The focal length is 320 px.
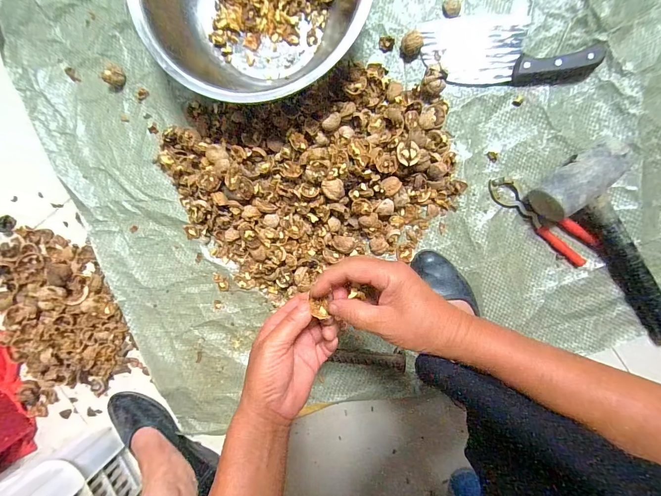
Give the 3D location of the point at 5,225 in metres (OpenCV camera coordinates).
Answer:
(-0.561, -0.038, 0.556)

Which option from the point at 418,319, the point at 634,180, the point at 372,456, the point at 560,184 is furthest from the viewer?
the point at 372,456

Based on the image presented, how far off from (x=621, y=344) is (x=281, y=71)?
661 millimetres

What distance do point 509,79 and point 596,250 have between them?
276 mm

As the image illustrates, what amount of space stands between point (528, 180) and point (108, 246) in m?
0.676

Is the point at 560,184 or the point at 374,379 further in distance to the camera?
the point at 374,379

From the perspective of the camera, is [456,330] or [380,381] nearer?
[456,330]

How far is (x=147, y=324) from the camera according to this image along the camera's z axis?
541mm

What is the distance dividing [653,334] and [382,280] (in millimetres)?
492

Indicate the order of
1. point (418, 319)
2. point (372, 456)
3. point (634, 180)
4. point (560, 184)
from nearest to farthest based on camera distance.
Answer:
point (418, 319) → point (560, 184) → point (634, 180) → point (372, 456)

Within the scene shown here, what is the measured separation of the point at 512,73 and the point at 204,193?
481mm

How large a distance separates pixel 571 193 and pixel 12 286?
87.3 cm

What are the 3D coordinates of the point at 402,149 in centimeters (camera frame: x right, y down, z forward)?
(9.9, -13.6, 44.4)

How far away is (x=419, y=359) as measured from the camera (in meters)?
0.306

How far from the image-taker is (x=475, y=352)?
25.0 centimetres

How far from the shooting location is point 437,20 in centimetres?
47.4

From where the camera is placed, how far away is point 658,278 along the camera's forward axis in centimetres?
47.2

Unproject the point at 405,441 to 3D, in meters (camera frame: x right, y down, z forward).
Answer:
(0.122, 0.316, 0.526)

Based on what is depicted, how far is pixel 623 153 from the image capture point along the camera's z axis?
409 mm

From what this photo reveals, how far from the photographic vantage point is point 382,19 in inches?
18.64

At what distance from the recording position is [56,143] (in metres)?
0.522

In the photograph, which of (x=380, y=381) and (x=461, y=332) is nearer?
(x=461, y=332)

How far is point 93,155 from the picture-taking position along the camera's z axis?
20.86 inches
